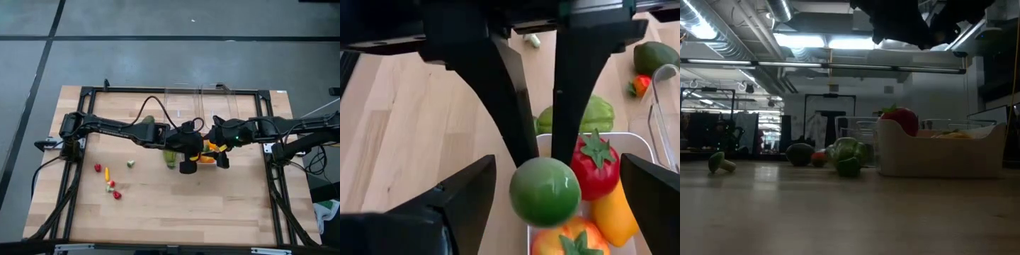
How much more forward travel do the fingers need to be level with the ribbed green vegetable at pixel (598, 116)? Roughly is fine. 0.19m
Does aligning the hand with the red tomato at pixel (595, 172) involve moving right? yes
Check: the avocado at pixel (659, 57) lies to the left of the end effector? no
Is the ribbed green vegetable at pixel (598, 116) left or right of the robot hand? right
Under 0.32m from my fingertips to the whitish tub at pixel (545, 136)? yes
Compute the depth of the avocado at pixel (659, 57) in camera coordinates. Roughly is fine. 0.35m
